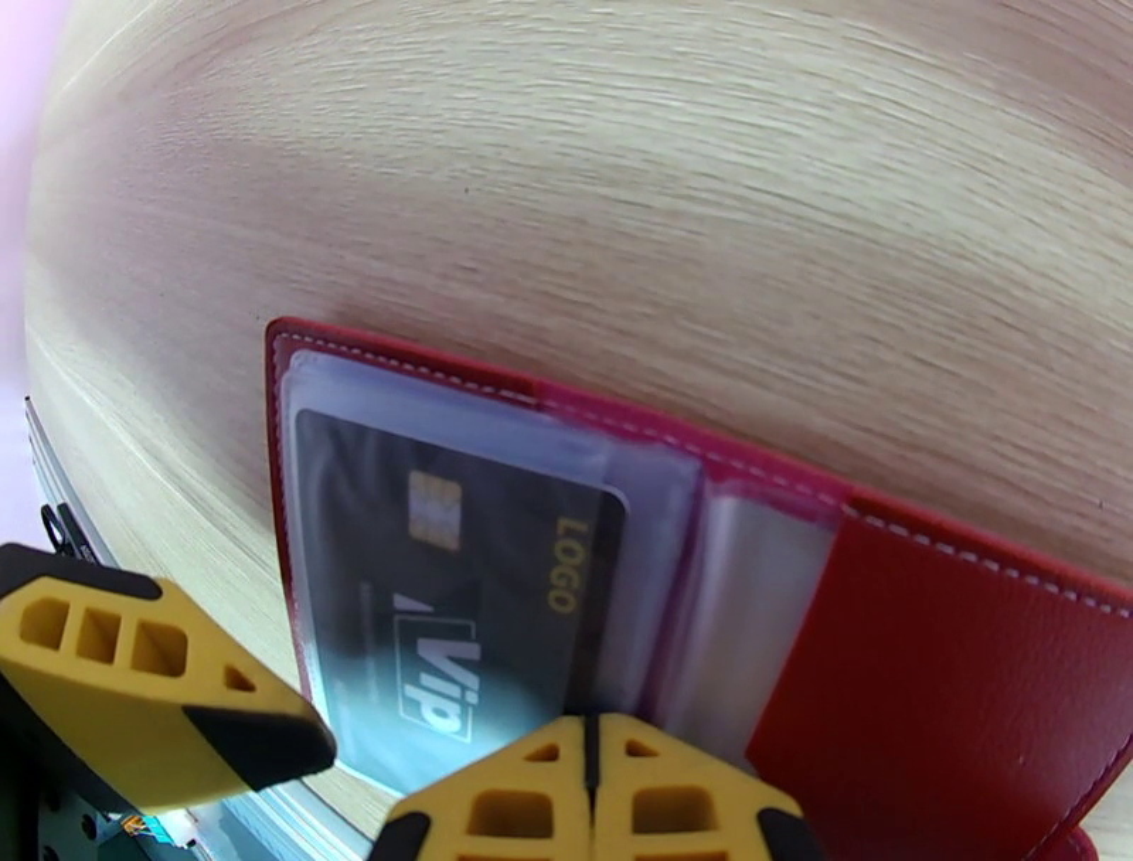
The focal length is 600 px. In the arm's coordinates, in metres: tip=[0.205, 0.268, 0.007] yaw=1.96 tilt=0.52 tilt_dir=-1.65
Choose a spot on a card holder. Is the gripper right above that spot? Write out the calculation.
Card holder: pixel (856, 647)
Going straight down, the gripper lands at: (615, 726)
Offset right in the image ≈ 0.036 m
Offset up in the image ≈ 0.029 m
Image right, in the arm's axes = (cos(yaw), sin(yaw)) = (cos(1.96), sin(1.96)) = (-0.379, 0.925)
Image up, in the arm's axes = (-sin(yaw), cos(yaw)) = (-0.925, -0.379)
Move = offset right * image right + offset up * image up = 0.036 * (-0.379, 0.925) + 0.029 * (-0.925, -0.379) = (-0.040, 0.022) m
New position = tip + move = (0.205, 0.268) + (-0.040, 0.022) = (0.165, 0.290) m
Distance to move = sqrt((-0.040)^2 + 0.022^2) = 0.046 m
Lined up (within 0.02 m)? 0.046 >= 0.02, so no
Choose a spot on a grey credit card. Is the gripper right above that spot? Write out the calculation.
Grey credit card: pixel (462, 569)
Going straight down, the gripper lands at: (615, 726)
Offset right in the image ≈ -0.021 m
Offset up in the image ≈ 0.030 m
Image right, in the arm's axes = (cos(yaw), sin(yaw)) = (cos(1.96), sin(1.96)) = (-0.379, 0.925)
Image up, in the arm's axes = (-sin(yaw), cos(yaw)) = (-0.925, -0.379)
Move = offset right * image right + offset up * image up = -0.021 * (-0.379, 0.925) + 0.030 * (-0.925, -0.379) = (-0.020, -0.031) m
New position = tip + move = (0.205, 0.268) + (-0.020, -0.031) = (0.185, 0.237) m
Distance to move = sqrt((-0.020)^2 + (-0.031)^2) = 0.037 m
Lined up (within 0.02 m)? 0.037 >= 0.02, so no
